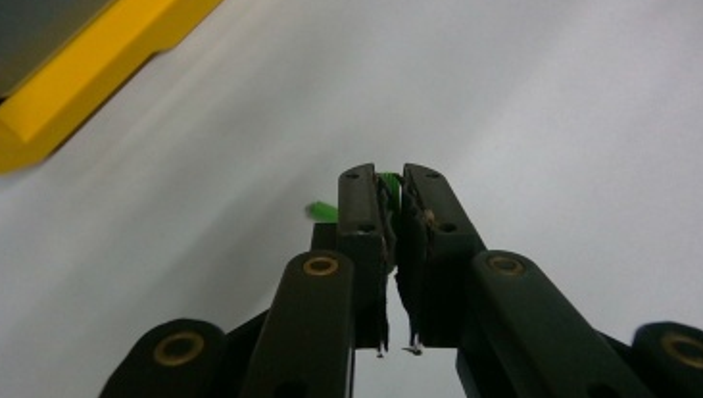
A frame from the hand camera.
Depth comparison between the point at (413, 293) and the point at (536, 320): which is farther?

The point at (413, 293)

What's the distance from my viewpoint to the point at (70, 120)? I need it in inches.

6.0 in

Using depth, how far is the point at (68, 360) from the point at (70, 120)? I need it in inches.

3.5 in

How far into the scene is the point at (102, 54), counting from the camera? I need it in inches.

5.8 in

Give me the range from the camera to the point at (68, 360). I need it in inches.

6.1 in

does the point at (492, 100) exceed 9 in in distance from the camera
Write 1 for yes and 0 for no.

0

The point at (85, 237) is how far from the camera? I need it in inches.

6.4 in

